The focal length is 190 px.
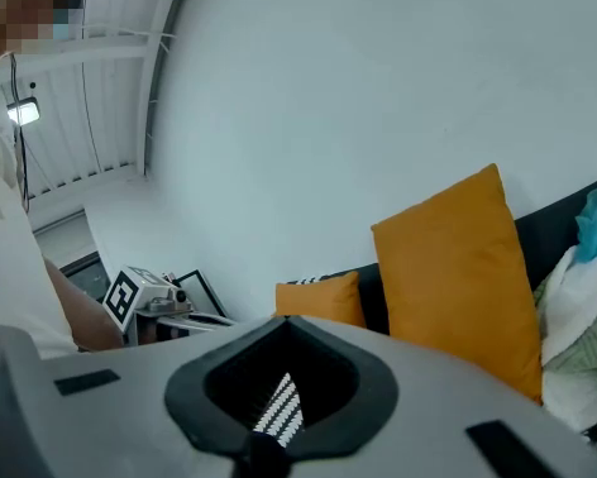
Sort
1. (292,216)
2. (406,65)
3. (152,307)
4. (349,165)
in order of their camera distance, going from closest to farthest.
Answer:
(152,307) → (406,65) → (349,165) → (292,216)

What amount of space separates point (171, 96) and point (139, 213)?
5.183 feet

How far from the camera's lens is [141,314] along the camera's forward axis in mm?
189

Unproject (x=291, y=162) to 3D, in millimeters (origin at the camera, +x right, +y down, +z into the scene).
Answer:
(-28, -313, 743)

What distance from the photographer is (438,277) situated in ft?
1.258

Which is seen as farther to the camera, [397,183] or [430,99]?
[397,183]

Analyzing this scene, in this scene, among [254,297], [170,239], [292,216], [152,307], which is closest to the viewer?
[152,307]

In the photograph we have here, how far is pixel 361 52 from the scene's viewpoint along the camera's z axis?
16.04 inches

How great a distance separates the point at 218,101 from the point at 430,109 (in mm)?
1006

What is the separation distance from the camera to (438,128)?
398 millimetres

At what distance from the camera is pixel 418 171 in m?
0.485

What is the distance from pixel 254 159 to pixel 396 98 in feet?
2.154

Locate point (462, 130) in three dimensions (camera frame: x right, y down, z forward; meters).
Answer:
(0.430, -0.267, 0.362)

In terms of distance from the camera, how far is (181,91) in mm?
1006

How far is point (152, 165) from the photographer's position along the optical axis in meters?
1.881

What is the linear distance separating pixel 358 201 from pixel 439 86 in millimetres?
430

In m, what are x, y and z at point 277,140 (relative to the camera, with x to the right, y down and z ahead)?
(-0.087, -0.410, 0.735)

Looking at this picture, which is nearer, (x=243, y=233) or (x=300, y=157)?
(x=300, y=157)

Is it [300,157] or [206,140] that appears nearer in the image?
[300,157]

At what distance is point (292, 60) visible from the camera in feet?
1.750

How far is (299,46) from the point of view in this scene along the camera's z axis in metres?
0.494

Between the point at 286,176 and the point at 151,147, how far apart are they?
2.080 m

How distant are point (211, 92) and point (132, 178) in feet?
7.031
